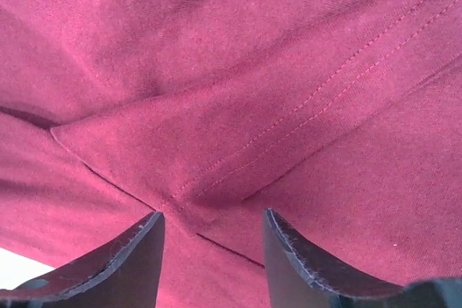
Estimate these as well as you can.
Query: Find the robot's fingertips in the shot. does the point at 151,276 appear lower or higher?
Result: lower
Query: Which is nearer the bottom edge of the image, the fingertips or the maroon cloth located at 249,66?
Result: the fingertips
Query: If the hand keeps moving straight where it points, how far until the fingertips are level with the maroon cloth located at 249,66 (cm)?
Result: 4.7
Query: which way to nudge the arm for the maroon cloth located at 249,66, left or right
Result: right
